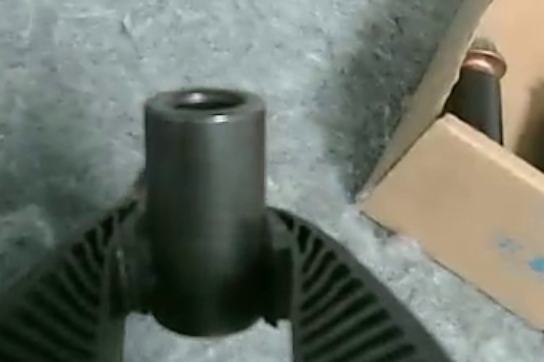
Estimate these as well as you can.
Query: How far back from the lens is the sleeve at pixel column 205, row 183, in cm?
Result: 11.0 centimeters
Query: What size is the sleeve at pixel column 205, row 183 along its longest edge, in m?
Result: 0.040 meters
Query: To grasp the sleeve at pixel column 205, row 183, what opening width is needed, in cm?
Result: 2.0 centimeters
